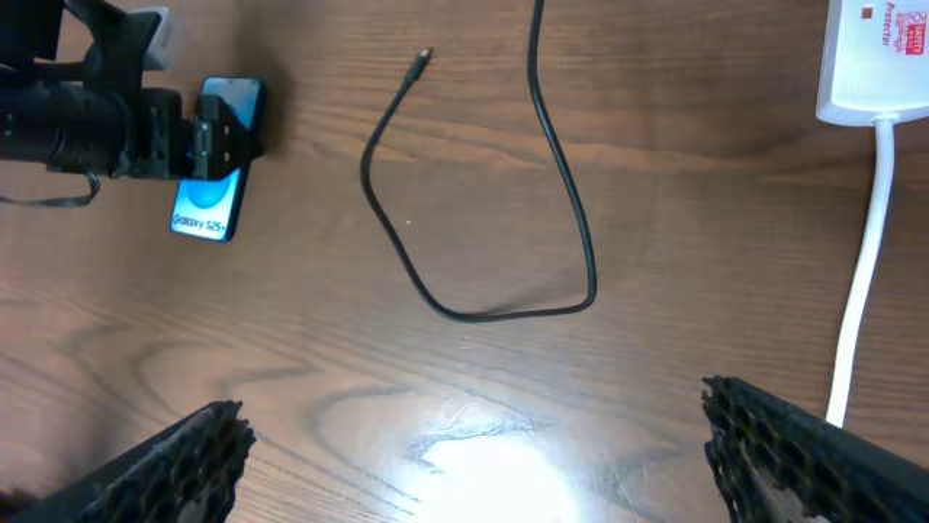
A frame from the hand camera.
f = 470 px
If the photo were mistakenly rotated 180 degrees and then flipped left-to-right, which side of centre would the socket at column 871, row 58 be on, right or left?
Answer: right
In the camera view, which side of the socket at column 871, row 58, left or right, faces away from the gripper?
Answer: right
